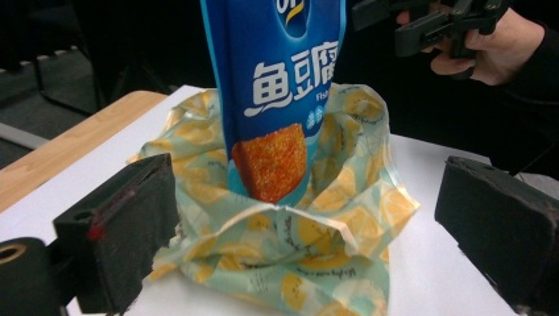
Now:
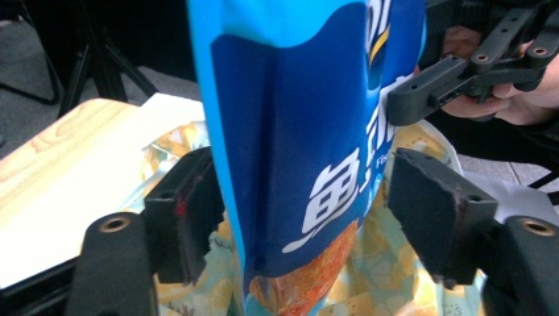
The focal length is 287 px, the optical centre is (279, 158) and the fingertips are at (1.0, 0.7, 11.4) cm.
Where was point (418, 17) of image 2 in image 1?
[336, 6]
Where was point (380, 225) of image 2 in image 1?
[338, 165]
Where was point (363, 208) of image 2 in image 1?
[304, 118]
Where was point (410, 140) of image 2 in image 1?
[356, 99]
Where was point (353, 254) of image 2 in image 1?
[316, 179]
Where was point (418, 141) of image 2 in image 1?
[363, 100]
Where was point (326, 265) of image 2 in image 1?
[279, 149]
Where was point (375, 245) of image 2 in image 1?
[332, 174]
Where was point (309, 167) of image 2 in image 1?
[250, 55]
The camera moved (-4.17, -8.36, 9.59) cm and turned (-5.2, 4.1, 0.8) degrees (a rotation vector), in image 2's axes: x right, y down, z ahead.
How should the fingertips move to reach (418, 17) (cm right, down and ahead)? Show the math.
Match in image 1: (336, 6)
Lens distortion: small
With the camera's turn undone = (336, 6) rotated by (5.2, -4.1, -0.8) degrees = (315, -28)
Disparity in x = 315 - 418 = -103 px
Pixels from centre = 315 - 279 = 36 px
Depth = (focal length * move right - pixels from centre * move ahead) / disparity = (287 * (-4.17) - 36 * 9.59) / (-103) = (-1196.79 - 345.24) / (-103) = -1542.03 / (-103) = 15.0 cm
Right of the camera = (x - centre x) * depth / focal length = (418 - 279) * 15.0 / 287 = 7.3 cm
Down from the camera = (y - centre y) * depth / focal length = (17 - 158) * 15.0 / 287 = -7.4 cm
From the fingertips = (right, down, depth) - fingertips = (7.3, -7.4, 15.0) - (1.0, 0.7, 11.4) = (6.3, -8.1, 3.6) cm
Would the fingertips close on that exact spot? no
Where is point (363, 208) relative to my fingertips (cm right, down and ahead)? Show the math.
Match in image 1: (304, 118)
Lens distortion: small
With the camera's turn undone = (304, 118) rotated by (5.2, -4.1, -0.8) degrees = (283, 91)
Disparity in y = 91 - 208 = -117 px
Pixels from centre = 91 - 158 = -67 px
Depth = (focal length * move down - pixels from centre * move ahead) / disparity = (287 * (-8.36) - (-67) * 9.59) / (-117) = (-2399.32 - (-642.53)) / (-117) = -1756.79 / (-117) = 15.0 cm
Right of the camera = (x - centre x) * depth / focal length = (363 - 279) * 15.0 / 287 = 4.4 cm
Down from the camera = (y - centre y) * depth / focal length = (208 - 158) * 15.0 / 287 = 2.6 cm
From the fingertips = (right, down, depth) - fingertips = (4.4, 2.6, 15.0) - (1.0, 0.7, 11.4) = (3.4, 1.9, 3.6) cm
Would the fingertips close on that exact spot? no
